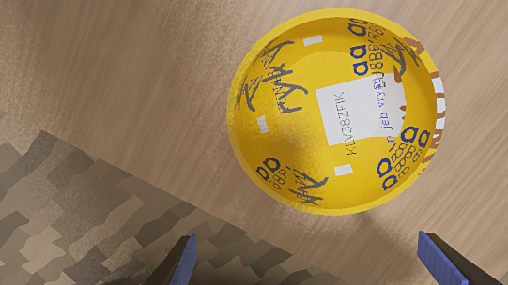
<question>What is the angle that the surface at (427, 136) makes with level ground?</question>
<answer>83 deg</answer>
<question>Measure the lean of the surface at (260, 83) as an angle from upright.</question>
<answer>41 deg</answer>
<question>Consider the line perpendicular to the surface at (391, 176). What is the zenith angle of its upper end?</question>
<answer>74 deg</answer>
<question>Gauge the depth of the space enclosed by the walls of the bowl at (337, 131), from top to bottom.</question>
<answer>0.025 m</answer>
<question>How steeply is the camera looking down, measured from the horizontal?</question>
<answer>68 deg</answer>
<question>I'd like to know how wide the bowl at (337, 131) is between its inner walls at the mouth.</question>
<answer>0.079 m</answer>
